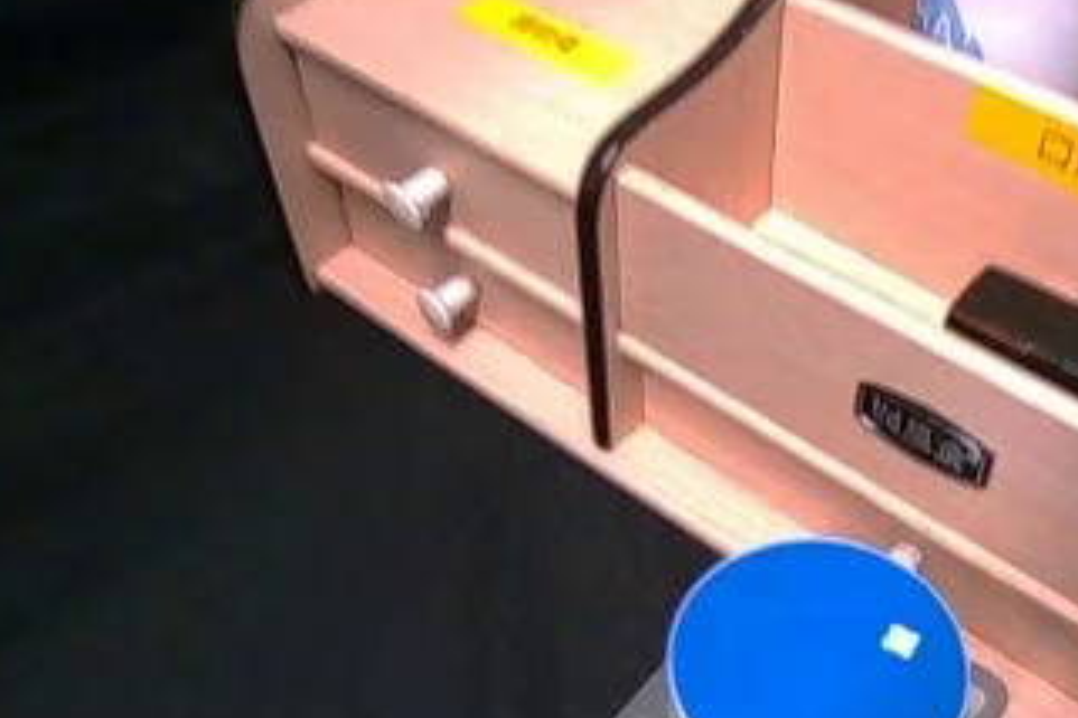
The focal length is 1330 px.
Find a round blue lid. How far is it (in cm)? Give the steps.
Pixel: (814, 652)
Edge pixels: (669, 669), (965, 669)
Apparent span = 965 - 669 = 296 px
Physical span ~ 5.2 cm
Distance = focal length * physical span / apparent span = 1330 * 5.2 / 296 = 23.4 cm
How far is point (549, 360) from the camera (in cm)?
34.0
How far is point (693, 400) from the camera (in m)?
0.305
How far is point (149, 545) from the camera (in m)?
0.319
